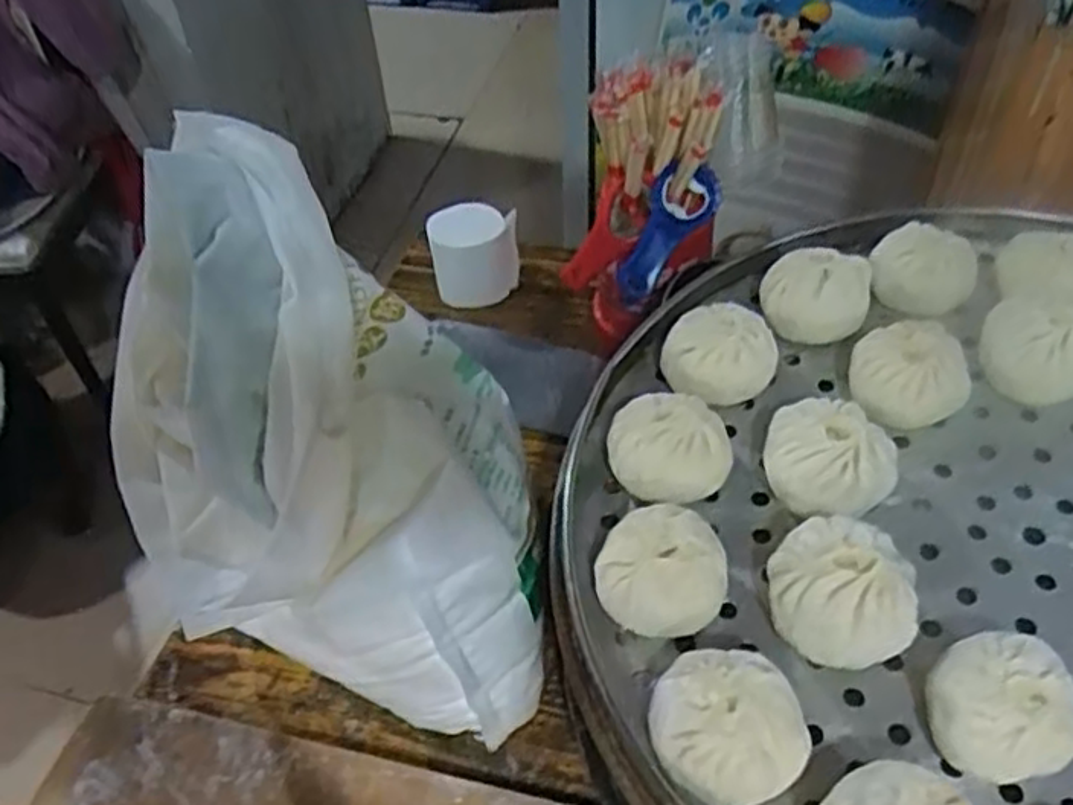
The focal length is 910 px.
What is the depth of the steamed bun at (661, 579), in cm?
46.1
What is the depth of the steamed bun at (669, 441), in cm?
51.4
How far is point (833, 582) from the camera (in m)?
0.415
